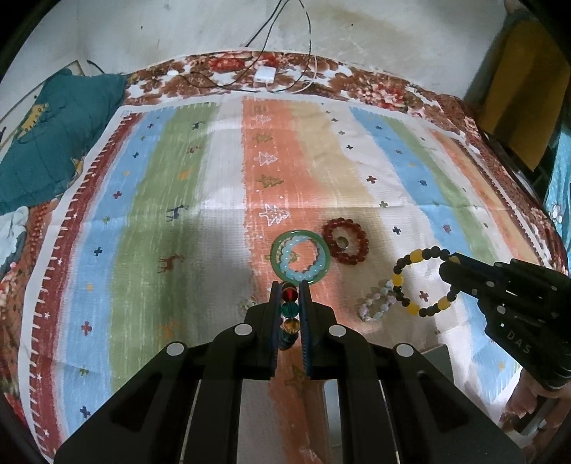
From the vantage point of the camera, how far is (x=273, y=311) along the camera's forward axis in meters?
0.095

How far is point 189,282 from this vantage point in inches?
9.29

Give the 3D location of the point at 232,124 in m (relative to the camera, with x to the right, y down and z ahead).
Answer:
(-0.128, -0.250, 0.435)

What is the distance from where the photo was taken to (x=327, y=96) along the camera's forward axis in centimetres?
60.0

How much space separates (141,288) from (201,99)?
0.541 m

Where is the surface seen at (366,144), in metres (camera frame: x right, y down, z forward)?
(0.183, -0.217, 0.467)

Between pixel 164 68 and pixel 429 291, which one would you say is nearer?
pixel 429 291

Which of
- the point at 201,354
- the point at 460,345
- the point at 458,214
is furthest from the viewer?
the point at 458,214

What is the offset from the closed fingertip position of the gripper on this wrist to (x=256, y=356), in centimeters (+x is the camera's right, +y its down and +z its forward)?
(-1.2, 0.8, -6.1)

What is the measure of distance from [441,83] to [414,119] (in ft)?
1.785

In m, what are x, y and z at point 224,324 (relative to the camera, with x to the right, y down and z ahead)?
(-0.070, 0.096, 0.217)

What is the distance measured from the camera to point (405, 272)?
11.27 inches

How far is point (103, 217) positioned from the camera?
0.262m

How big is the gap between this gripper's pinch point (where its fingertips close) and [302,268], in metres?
0.141

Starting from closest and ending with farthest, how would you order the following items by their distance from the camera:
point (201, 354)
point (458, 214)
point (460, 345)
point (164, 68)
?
1. point (201, 354)
2. point (460, 345)
3. point (458, 214)
4. point (164, 68)

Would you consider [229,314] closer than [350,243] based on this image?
Yes

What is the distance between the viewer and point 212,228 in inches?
11.12

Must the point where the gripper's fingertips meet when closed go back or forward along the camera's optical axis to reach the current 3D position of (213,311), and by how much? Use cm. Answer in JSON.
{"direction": "forward", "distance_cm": 9.2}

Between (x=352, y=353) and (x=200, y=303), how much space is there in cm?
20.4

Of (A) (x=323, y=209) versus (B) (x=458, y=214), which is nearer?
(A) (x=323, y=209)

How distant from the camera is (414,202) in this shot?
372 millimetres

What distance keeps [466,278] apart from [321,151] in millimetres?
368

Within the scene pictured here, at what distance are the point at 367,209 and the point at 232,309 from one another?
25.7cm

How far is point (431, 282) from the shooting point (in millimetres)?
281

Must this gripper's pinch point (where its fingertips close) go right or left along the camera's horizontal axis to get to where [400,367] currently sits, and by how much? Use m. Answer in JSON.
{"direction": "right", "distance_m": 0.037}

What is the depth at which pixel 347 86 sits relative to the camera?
0.658 metres

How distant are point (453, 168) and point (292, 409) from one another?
71.2 cm
